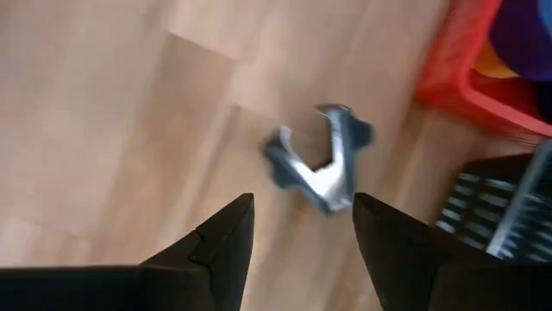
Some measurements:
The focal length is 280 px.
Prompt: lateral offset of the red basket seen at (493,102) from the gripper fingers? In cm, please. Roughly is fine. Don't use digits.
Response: seven centimetres right

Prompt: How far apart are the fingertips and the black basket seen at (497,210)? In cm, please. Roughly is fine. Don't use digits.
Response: eight centimetres

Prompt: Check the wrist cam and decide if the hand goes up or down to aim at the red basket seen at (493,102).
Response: up

